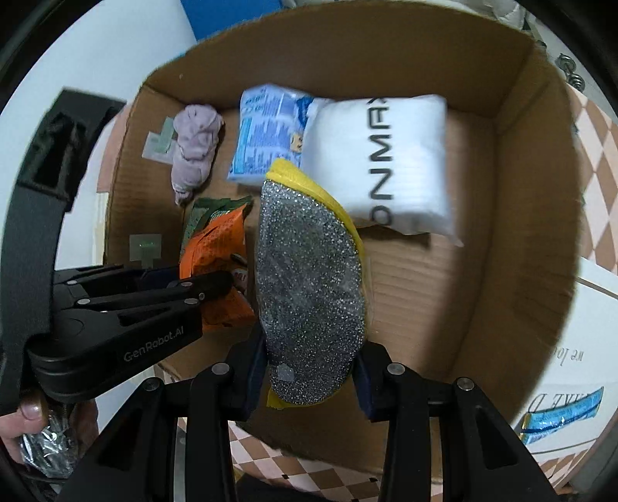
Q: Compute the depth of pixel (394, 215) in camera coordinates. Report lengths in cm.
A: The depth is 11.7 centimeters.
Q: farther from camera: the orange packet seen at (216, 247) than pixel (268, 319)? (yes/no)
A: yes
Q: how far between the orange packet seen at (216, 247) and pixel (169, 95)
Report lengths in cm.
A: 19.3 centimeters or so.
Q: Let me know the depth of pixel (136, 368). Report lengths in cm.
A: Estimated at 6.2 centimeters.
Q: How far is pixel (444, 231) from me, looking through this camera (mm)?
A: Depth: 116 millimeters.
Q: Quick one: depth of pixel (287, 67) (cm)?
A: Looks like 13.8 centimeters.
